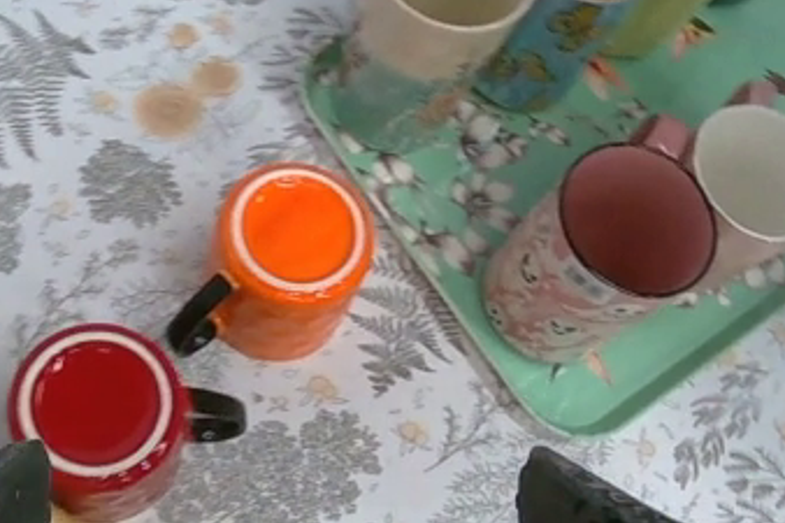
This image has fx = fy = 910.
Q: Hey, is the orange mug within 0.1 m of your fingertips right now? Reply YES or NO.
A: NO
